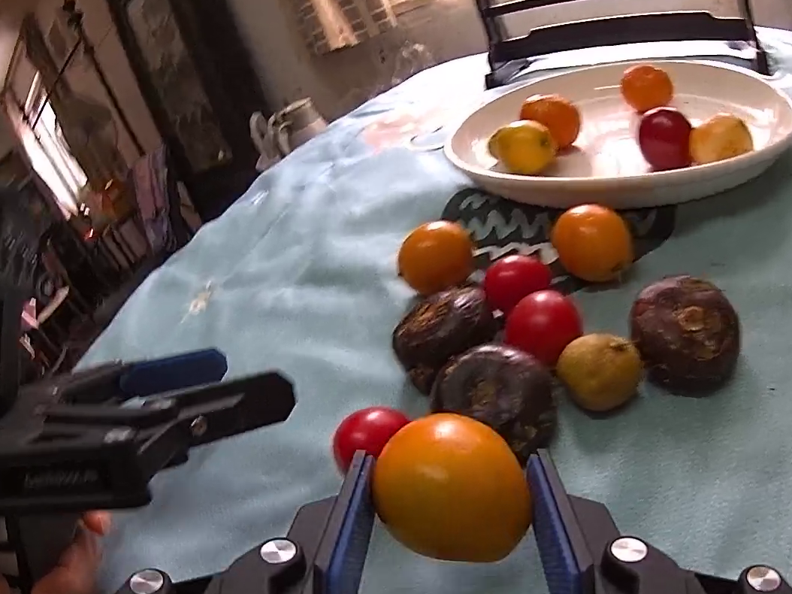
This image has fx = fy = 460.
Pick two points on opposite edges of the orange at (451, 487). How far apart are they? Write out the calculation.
True span ≈ 3.6 cm
Endpoints: (451, 413), (451, 561)
Span in the image = 561 − 413 = 148 px
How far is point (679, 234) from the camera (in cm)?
21.1
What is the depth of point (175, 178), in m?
1.674
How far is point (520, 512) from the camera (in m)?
0.105
